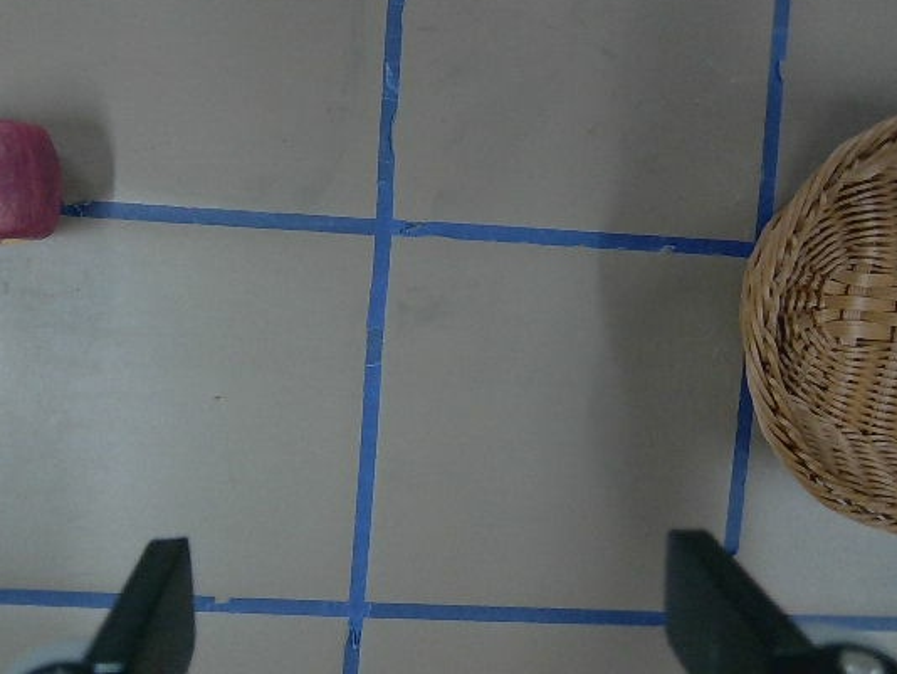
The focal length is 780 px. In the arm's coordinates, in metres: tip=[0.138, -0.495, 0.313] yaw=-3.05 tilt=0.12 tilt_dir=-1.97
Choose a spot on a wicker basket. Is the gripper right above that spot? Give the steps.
Wicker basket: at (820, 313)
Where the gripper would land: (358, 364)
Gap right in the picture: about 0.282 m
Gap up in the picture: about 0.024 m
Picture right, in the arm's axes = (cos(yaw), sin(yaw)) = (cos(-3.05), sin(-3.05)) = (-0.996, -0.091)
Picture up, in the arm's axes = (-sin(yaw), cos(yaw)) = (0.091, -0.996)
Move = gap right * picture right + gap up * picture up = 0.282 * (-0.996, -0.091) + 0.024 * (0.091, -0.996) = (-0.279, -0.050) m
Goal = tip + move = (0.138, -0.495) + (-0.279, -0.050) = (-0.141, -0.545) m
Distance to move = sqrt((-0.279)^2 + (-0.050)^2) = 0.283 m
Lined up (within 0.02 m)? 0.283 >= 0.02, so no
